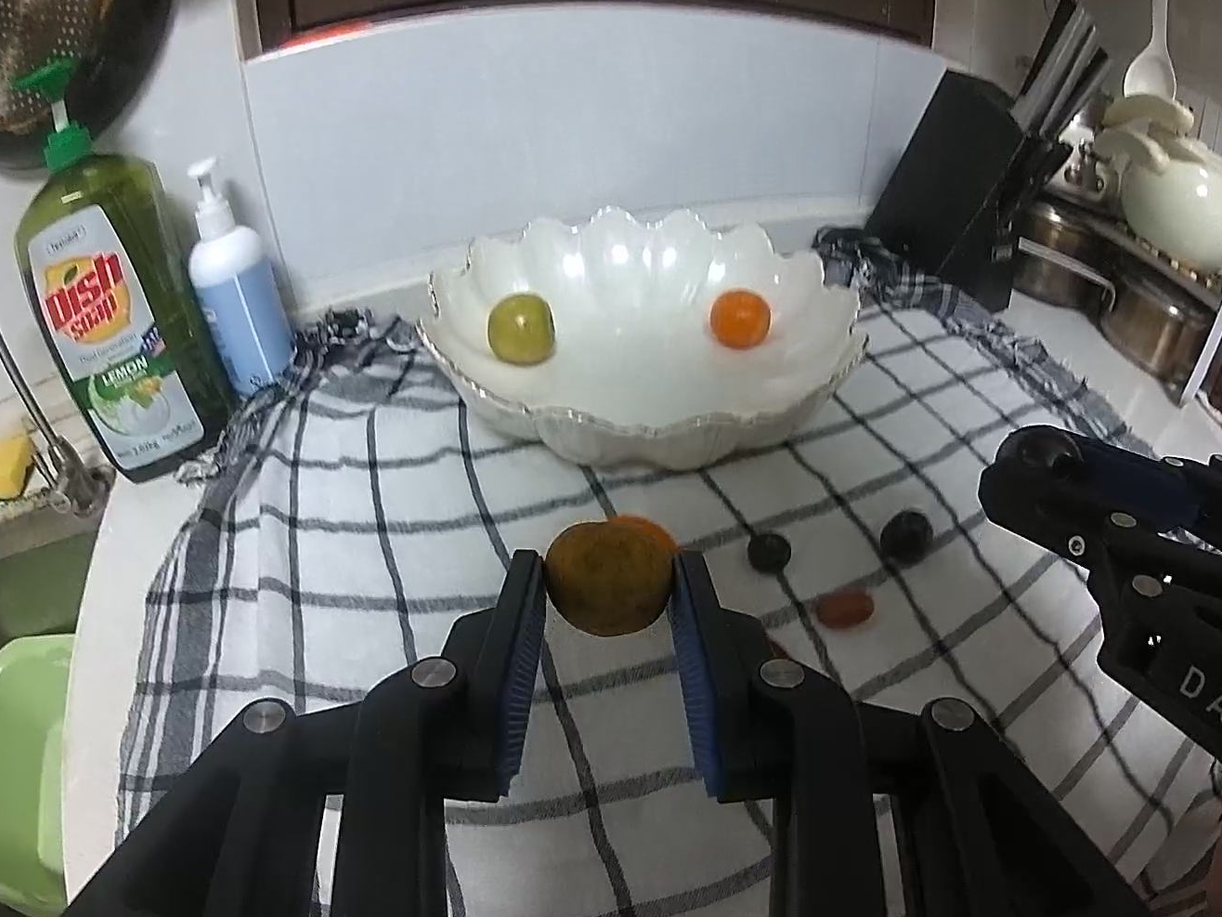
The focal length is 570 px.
| the green fruit near 522,333 grasp width | 45 mm |
| estimated 3D distance, the white scalloped bowl near 636,379 to the green dish-soap bottle near 130,346 | 344 mm |
| the white scalloped bowl camera distance | 388 mm |
